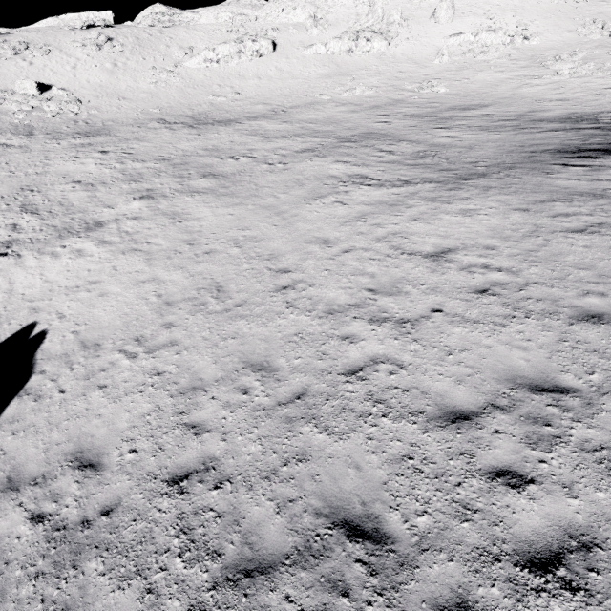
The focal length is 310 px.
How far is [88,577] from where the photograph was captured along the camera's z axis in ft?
16.5

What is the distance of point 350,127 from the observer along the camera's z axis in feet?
82.9

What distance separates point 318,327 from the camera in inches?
333

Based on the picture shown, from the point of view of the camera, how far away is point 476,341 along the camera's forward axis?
694cm

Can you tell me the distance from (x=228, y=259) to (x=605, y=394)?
446 inches

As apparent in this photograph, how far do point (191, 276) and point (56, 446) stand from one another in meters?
6.51

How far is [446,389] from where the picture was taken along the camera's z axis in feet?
20.4

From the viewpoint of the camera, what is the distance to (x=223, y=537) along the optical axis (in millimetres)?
5039

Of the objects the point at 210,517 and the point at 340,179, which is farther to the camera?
the point at 340,179

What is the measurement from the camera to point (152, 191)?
1791cm

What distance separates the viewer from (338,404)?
654cm

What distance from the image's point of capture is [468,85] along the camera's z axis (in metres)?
33.0

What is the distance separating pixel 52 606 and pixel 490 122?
31038 mm

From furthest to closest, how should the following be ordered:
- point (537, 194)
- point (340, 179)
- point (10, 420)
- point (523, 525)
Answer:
point (340, 179) → point (537, 194) → point (10, 420) → point (523, 525)

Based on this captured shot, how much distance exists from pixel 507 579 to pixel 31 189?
26767 millimetres

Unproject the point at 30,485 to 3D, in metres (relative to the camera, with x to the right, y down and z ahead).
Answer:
(-5.90, 3.85, 6.54)

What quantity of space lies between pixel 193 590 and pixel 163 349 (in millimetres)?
5824

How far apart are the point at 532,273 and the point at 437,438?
5687 mm

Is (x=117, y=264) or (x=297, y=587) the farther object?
(x=117, y=264)

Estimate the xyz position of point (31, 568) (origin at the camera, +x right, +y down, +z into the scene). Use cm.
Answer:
(-479, 459, 533)

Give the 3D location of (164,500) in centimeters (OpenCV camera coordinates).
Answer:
(-265, 367, 575)

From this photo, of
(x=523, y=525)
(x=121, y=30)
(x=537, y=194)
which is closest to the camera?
(x=523, y=525)
